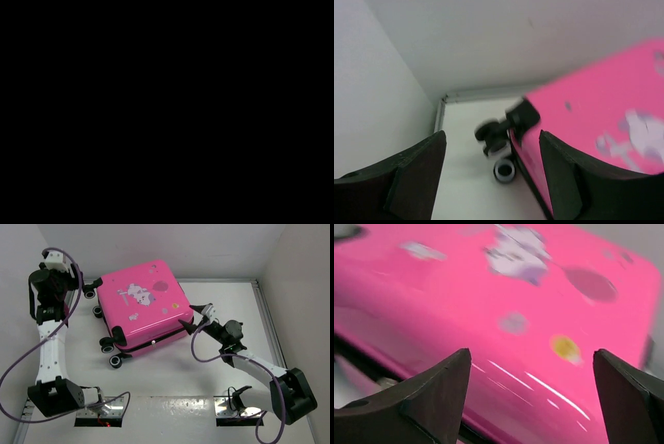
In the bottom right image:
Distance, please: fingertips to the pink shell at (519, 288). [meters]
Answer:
0.156 m.
